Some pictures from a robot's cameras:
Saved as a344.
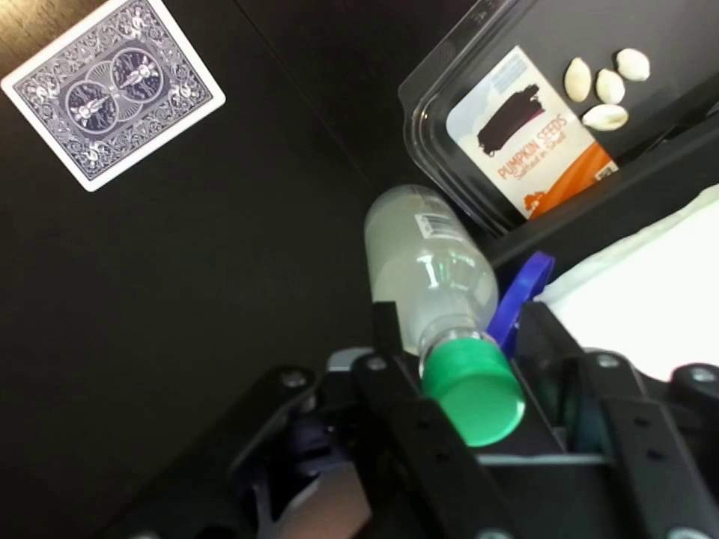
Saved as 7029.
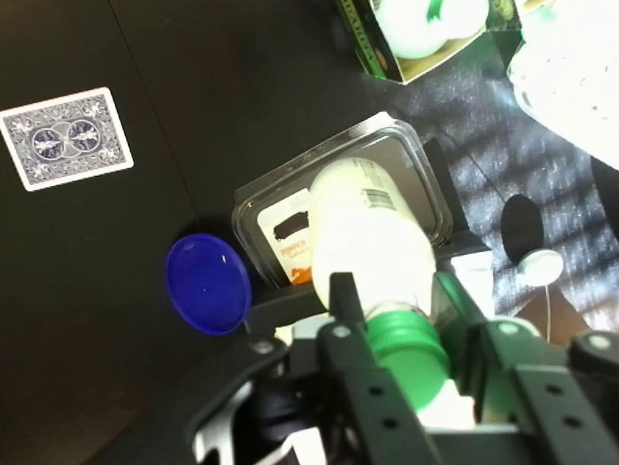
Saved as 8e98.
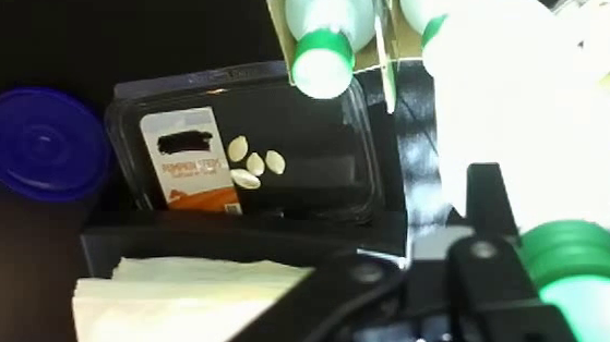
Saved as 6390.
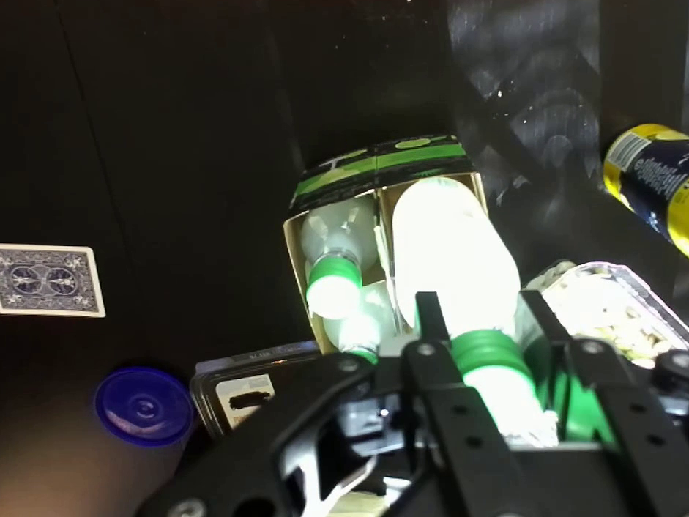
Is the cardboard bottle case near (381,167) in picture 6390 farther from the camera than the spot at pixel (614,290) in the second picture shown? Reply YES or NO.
NO.

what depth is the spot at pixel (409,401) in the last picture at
10.8 centimeters.

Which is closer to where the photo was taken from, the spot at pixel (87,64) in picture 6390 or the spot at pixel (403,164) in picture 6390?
The spot at pixel (403,164) in picture 6390.

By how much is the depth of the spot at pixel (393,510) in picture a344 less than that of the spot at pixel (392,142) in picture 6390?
29.5 centimeters.

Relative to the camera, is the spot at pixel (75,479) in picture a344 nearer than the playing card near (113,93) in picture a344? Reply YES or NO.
NO.

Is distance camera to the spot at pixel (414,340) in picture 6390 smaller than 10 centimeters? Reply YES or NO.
NO.

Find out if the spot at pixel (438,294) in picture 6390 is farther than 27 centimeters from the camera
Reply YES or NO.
NO.

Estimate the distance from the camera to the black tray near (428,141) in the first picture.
27.7 centimeters.

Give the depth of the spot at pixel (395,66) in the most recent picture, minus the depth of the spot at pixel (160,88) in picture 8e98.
-17.6 centimeters.

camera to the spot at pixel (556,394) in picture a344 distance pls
13.7 centimeters.

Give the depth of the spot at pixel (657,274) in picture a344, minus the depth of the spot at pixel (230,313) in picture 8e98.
-30.6 centimeters.

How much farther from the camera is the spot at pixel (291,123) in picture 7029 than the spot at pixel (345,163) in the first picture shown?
15.8 centimeters.

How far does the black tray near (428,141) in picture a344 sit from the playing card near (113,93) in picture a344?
15.6 centimeters.

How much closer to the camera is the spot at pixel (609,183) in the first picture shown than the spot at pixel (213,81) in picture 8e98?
26.9 centimeters.

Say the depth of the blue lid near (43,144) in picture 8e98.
57.8 centimeters.

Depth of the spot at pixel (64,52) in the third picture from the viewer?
53.9 centimeters.

